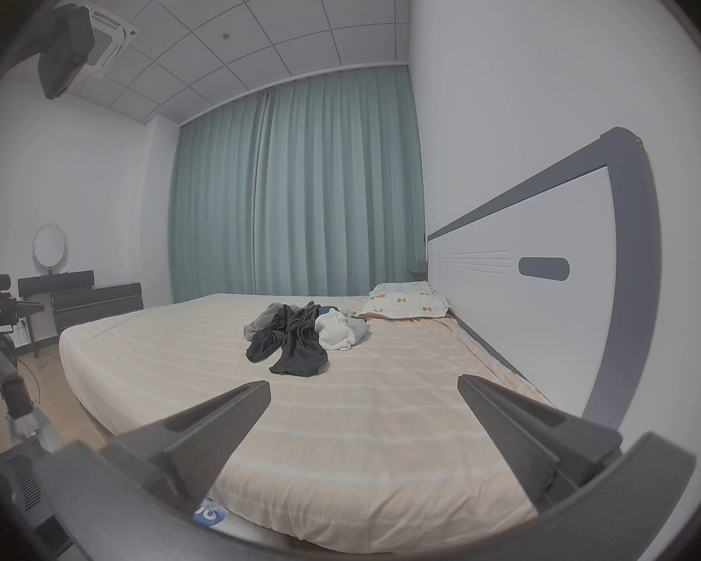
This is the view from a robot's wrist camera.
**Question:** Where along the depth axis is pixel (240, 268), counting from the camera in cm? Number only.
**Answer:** 211.4

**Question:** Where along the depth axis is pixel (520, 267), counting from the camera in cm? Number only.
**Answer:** 38.2

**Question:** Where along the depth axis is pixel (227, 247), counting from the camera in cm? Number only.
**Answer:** 212.6

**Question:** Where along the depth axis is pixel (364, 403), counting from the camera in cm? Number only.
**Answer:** 38.2

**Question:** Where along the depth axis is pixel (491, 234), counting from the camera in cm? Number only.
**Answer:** 52.1

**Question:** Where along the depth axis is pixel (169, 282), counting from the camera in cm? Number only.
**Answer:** 239.1

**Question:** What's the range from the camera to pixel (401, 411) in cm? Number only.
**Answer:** 34.9

